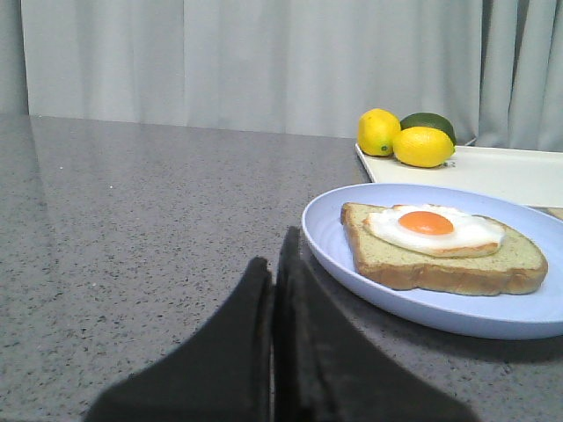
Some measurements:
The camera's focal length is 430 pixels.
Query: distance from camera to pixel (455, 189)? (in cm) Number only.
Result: 42.8
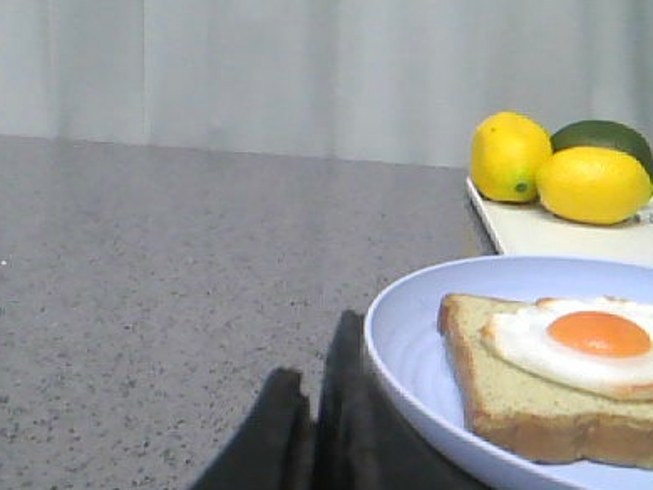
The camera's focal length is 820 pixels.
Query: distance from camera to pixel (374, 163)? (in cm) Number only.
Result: 79.0
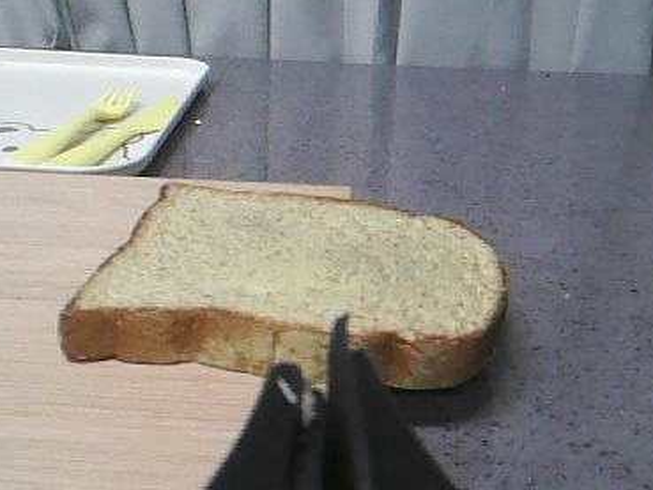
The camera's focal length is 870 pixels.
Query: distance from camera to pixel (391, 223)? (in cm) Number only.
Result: 34.9
